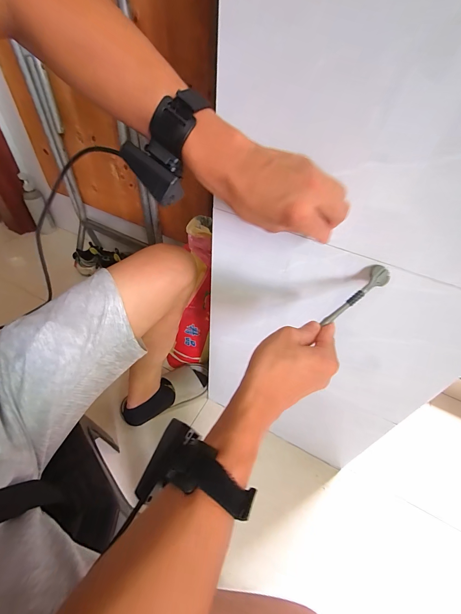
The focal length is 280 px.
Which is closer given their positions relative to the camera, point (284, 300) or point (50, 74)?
point (284, 300)

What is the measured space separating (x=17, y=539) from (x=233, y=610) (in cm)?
22.3

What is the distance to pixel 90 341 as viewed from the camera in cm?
42.9

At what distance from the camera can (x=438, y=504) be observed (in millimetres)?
683

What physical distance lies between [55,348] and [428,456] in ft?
3.091

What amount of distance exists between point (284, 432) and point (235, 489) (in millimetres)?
588

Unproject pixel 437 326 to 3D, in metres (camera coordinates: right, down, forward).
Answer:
(0.264, 0.025, 0.355)

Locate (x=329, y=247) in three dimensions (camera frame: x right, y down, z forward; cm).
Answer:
(12.8, -7.7, 36.2)

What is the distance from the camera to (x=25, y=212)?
4.302 feet

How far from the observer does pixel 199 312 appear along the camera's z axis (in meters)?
0.781

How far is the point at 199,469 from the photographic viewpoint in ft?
0.695

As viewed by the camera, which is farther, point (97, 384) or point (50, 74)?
point (50, 74)

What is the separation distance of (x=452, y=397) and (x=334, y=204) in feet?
3.089

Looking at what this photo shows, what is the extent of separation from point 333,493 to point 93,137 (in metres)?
1.208

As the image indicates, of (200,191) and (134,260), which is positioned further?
(200,191)

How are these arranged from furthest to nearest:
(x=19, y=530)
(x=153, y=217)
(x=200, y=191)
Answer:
(x=153, y=217)
(x=200, y=191)
(x=19, y=530)

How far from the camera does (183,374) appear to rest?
0.837m

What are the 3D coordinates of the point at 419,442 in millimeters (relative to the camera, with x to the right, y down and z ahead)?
(531, 380, 787)

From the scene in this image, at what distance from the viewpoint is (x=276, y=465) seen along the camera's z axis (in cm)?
70.4

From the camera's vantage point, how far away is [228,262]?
465mm

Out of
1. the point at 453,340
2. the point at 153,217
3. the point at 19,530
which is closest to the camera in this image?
the point at 19,530

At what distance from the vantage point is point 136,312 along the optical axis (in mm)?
458

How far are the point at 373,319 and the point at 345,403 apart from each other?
227 mm
